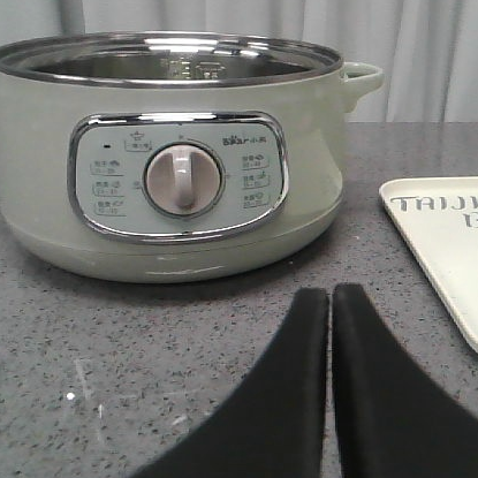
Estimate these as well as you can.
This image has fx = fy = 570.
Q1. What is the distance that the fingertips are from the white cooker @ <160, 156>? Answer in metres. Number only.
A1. 0.208

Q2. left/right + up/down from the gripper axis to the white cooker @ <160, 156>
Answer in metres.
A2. 0.085 to the left, 0.027 down

